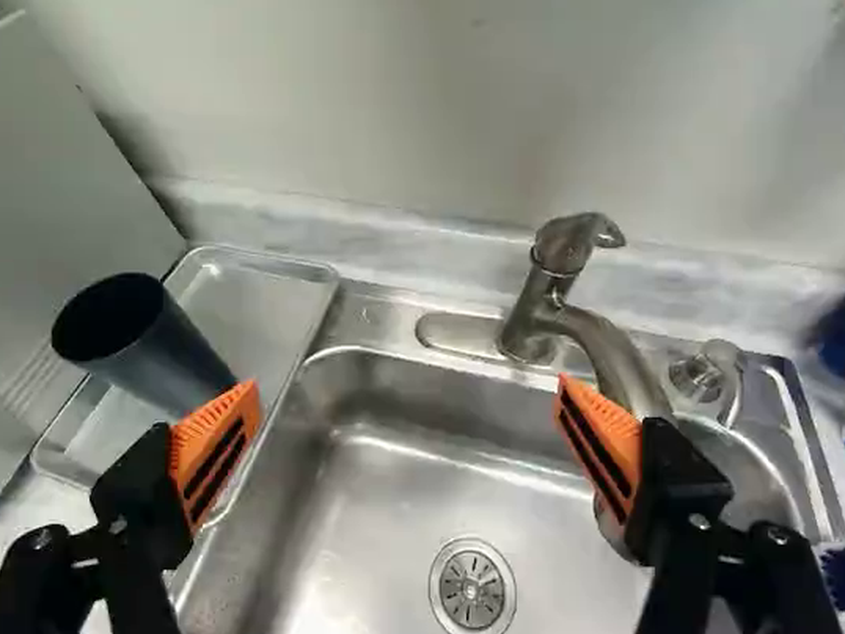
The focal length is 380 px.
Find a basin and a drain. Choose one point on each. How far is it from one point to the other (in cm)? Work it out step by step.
Basin: pixel (407, 521), depth ≈ 53.5 cm
Drain: pixel (473, 589), depth ≈ 49.3 cm
Difference in the image plane ≈ 10.9 cm
Depth difference = 53.5 - 49.3 = 4.2 cm
Straight-line distance = √(difference in the image plane² + depth difference²) = √(10.9² + 4.2²) = 11.7 cm
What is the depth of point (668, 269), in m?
0.42
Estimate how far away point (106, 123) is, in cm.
48.1
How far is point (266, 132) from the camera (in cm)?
43.6
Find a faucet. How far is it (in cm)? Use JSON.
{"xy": [542, 317], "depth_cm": 34.3}
